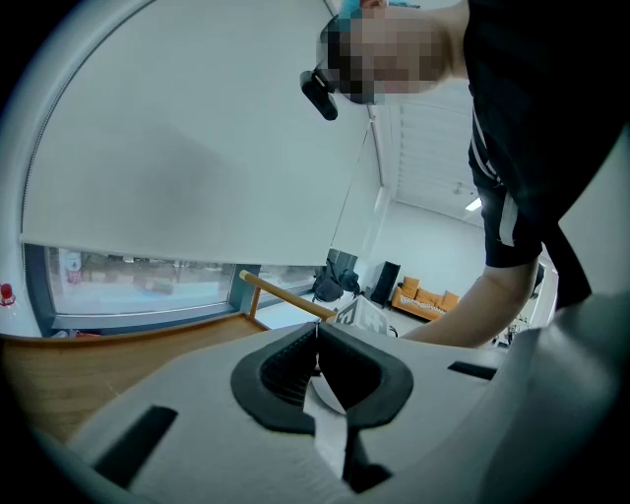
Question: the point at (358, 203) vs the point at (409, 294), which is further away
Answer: the point at (409, 294)

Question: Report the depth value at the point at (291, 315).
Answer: Approximately 3.5 feet.

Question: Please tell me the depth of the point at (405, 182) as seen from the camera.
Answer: 10.0 feet.

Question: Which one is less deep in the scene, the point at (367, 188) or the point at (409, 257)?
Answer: I'd say the point at (367, 188).

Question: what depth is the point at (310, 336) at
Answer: The camera is 0.3 feet from the point at (310, 336).

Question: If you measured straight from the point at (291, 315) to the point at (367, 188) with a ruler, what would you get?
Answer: ~6.6 feet

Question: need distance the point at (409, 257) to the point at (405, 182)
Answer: I'd say 5.9 feet.

